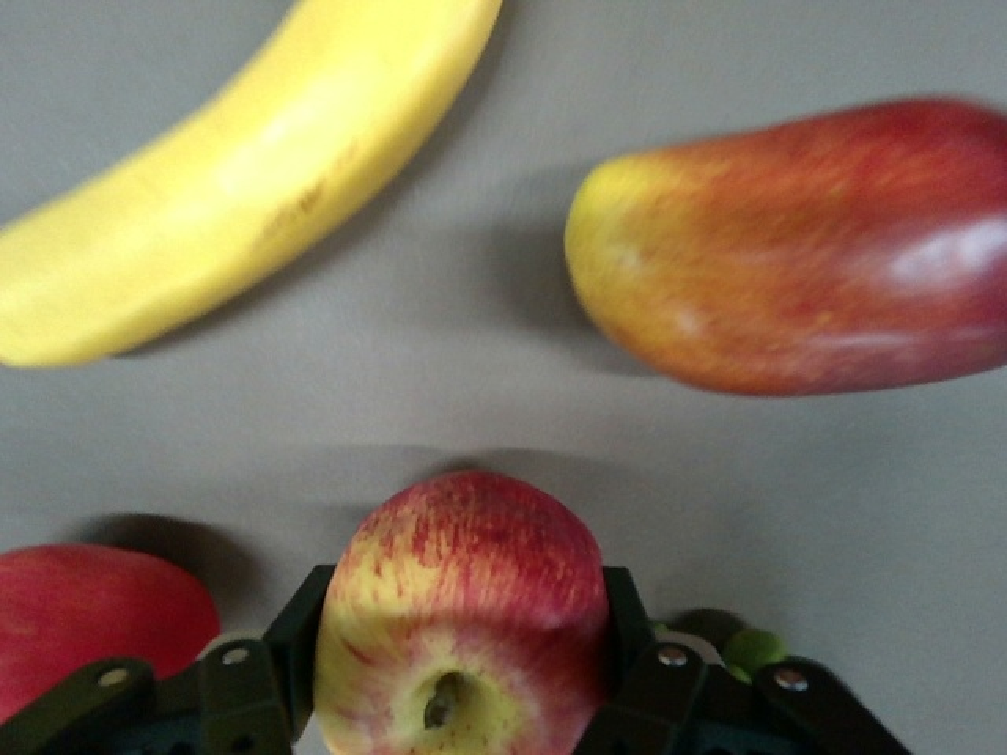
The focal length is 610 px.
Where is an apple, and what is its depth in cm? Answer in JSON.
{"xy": [463, 633], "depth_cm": 11.7}
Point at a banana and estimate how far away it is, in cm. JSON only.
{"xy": [131, 255], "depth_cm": 13.5}
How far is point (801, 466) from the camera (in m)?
0.188
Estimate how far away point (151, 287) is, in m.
0.139
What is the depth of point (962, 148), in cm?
11.7
